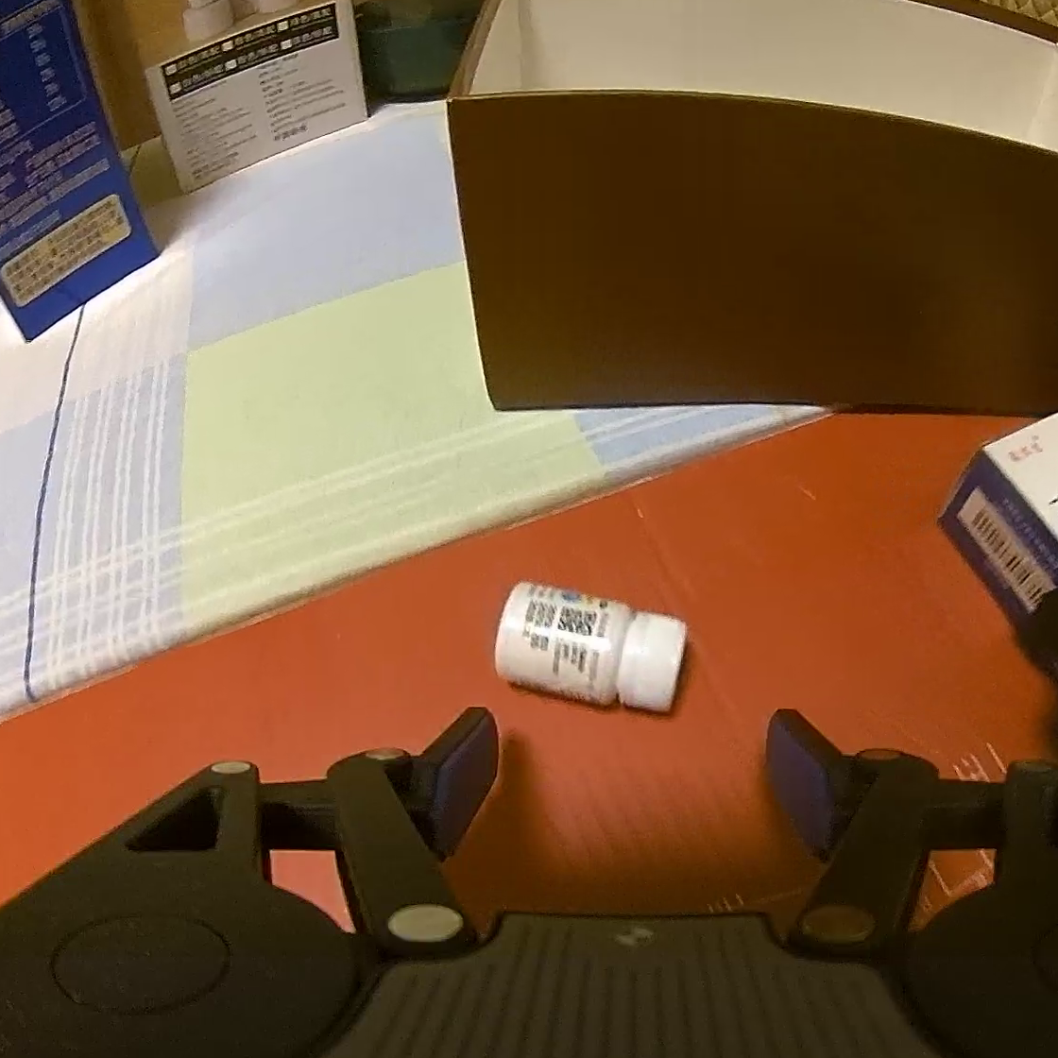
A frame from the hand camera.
narrower than 38 mm, the small white pill bottle seen at (571, 644)? Return a boolean.
true

What's your best estimate of how long the small white pill bottle seen at (571, 644) is? [mm] Leave out the unit.
47

Estimate depth: the large brown cardboard box seen at (759, 179). [mm] Leave out the unit.
169

